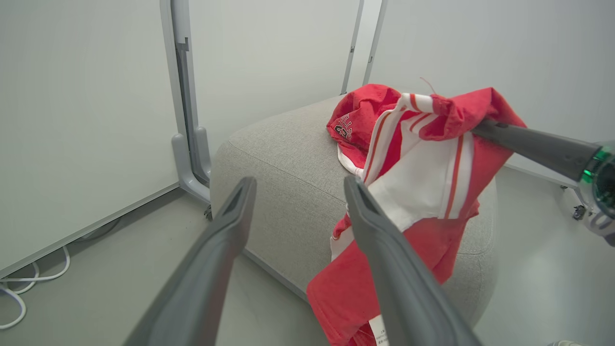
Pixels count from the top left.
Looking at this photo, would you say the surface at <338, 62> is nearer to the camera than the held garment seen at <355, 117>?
No
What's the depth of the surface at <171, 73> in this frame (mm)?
620 mm or so.
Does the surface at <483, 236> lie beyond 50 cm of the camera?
No
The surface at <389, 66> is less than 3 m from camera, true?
Yes
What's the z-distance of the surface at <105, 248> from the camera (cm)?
Approximately 61.1 cm.
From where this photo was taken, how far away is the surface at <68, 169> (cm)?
It's about 49.7 cm away.
